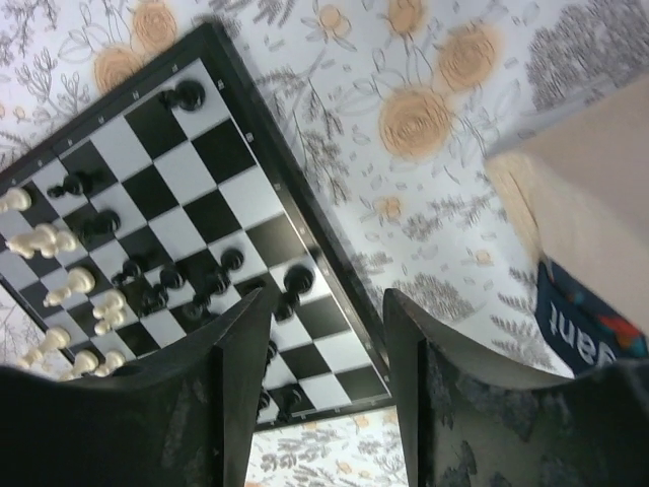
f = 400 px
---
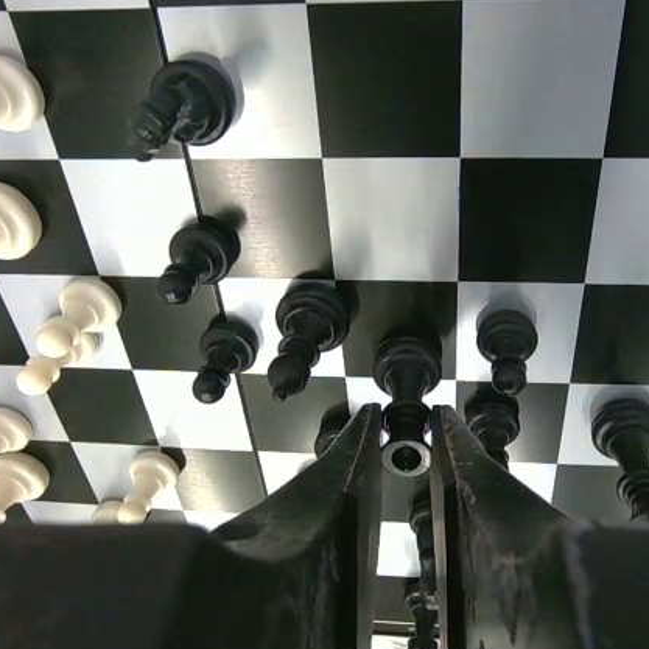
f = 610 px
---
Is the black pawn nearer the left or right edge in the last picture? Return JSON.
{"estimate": "left"}
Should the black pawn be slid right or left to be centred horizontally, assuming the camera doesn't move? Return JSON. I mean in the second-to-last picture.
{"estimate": "right"}
